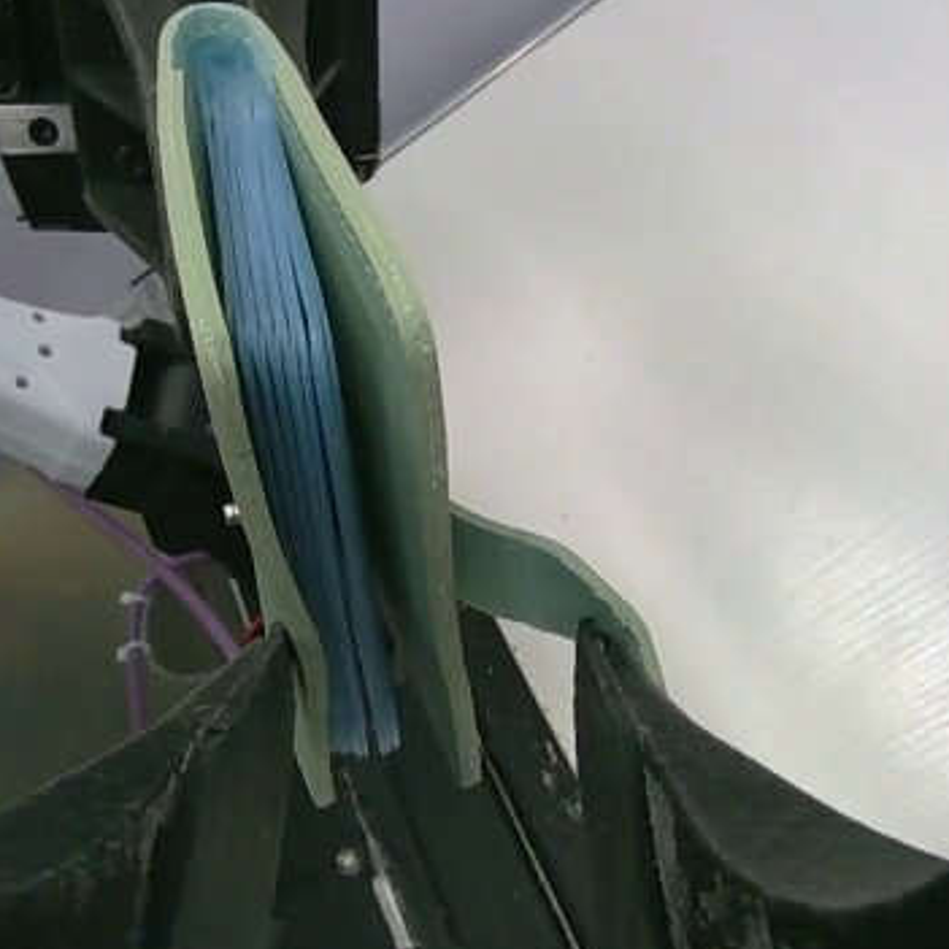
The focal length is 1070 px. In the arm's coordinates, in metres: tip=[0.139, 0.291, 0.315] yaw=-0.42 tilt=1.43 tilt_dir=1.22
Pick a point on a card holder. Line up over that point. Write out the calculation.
Card holder: at (393, 444)
Spot straight below the gripper: (434, 659)
Gap right in the image ≈ 0.013 m, after correcting for the viewing angle (in raw pixels, the point is left of the landing spot)
Gap up in the image ≈ 0.009 m
Image right, in the arm's axes = (cos(yaw), sin(yaw)) = (cos(-0.42), sin(-0.42)) = (0.913, -0.408)
Image up, in the arm's axes = (-sin(yaw), cos(yaw)) = (0.408, 0.913)
Move = gap right × image right + gap up × image up = 0.013 × (0.913, -0.408) + 0.009 × (0.408, 0.913) = (0.016, 0.003) m
Goal = tip + move = (0.139, 0.291) + (0.016, 0.003) = (0.155, 0.294) m
Distance to move = √(0.016² + 0.003²) = 0.016 m
Lined up before moving (within 0.02 m)? 0.016 < 0.02, so yes
